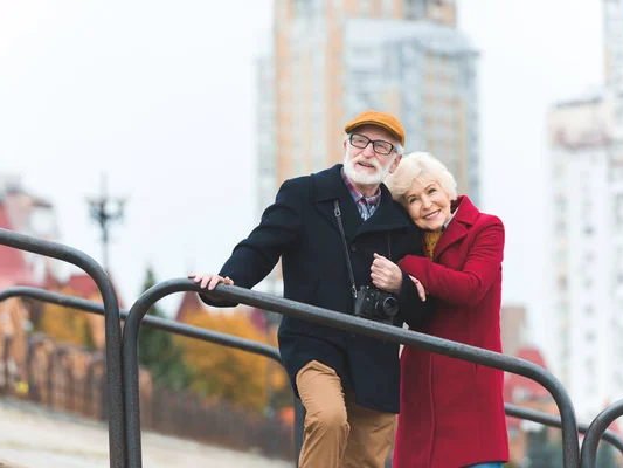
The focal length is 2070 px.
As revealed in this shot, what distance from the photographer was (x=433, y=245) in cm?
641

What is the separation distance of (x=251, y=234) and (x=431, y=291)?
0.57 m

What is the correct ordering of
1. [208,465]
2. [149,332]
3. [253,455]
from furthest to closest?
[149,332] → [253,455] → [208,465]

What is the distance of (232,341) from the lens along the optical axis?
7695 mm

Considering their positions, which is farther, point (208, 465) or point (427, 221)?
point (208, 465)

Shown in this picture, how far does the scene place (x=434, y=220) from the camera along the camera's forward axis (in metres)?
6.35

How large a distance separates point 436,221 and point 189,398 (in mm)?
46309

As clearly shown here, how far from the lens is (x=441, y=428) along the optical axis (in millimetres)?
6270

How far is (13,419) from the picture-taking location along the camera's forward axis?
21.7 meters

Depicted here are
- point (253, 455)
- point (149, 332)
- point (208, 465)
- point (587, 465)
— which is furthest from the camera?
point (149, 332)

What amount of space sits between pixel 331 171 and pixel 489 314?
665 mm

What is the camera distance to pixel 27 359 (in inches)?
1494

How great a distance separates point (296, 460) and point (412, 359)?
1.40 m

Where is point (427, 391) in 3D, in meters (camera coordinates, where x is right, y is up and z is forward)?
(0.35, -0.48, 6.30)

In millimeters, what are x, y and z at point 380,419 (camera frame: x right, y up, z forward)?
(211, -566, 6325)

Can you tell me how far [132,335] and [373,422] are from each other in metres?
0.79

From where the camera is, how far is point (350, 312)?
627cm

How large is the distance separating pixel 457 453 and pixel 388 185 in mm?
869

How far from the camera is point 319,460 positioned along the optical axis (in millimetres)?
6059

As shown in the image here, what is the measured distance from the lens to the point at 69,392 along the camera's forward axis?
116 ft

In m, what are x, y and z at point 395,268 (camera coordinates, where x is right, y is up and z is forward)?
(0.25, -0.10, 6.20)

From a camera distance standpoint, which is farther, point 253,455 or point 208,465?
point 253,455

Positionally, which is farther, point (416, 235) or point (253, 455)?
point (253, 455)
